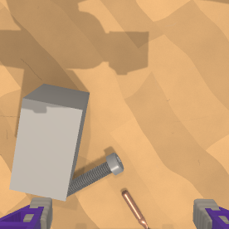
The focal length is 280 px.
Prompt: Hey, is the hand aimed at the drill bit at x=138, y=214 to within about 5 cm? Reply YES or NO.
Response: NO

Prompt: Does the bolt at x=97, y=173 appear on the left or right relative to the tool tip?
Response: left

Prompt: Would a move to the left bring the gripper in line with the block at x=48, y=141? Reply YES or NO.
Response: YES

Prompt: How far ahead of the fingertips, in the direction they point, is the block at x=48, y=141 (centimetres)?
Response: 8.0 cm

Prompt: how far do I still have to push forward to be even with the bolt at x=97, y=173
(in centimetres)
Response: 12.7 cm

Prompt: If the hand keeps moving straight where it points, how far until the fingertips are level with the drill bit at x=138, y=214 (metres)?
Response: 0.132 m

